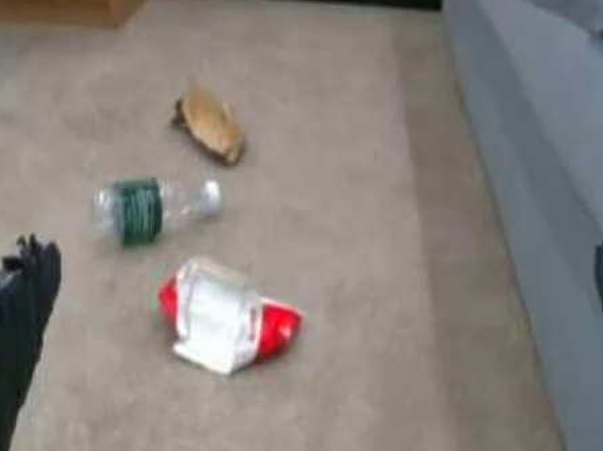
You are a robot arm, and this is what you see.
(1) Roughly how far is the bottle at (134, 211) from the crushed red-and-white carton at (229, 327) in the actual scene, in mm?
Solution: 222 mm
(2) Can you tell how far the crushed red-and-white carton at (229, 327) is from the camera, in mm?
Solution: 720 mm
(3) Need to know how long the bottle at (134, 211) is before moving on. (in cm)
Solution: 17.3 cm
